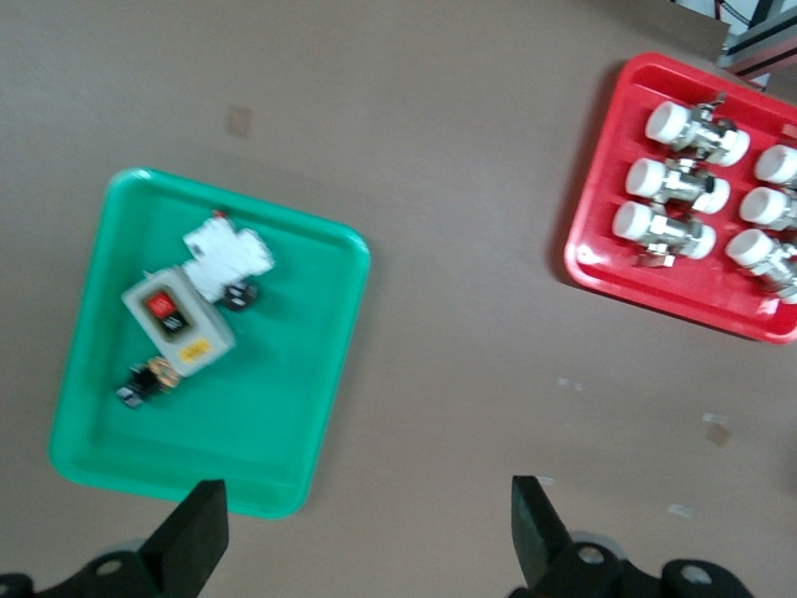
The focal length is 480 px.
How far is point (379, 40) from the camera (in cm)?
50.1
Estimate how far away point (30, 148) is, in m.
0.471
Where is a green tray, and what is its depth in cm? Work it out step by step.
Pixel: (242, 422)
Opposite edges: (174, 498), (246, 196)
Apparent size = sqrt((246 - 174)^2 + (498 - 196)^2) = 310 px
Real size ≈ 33.0 cm
Distance = focal length * real size / apparent size = 480 * 33.0 / 310 = 51.1 cm
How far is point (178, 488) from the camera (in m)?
0.515
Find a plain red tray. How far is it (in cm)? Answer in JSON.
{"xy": [706, 292], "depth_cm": 59.1}
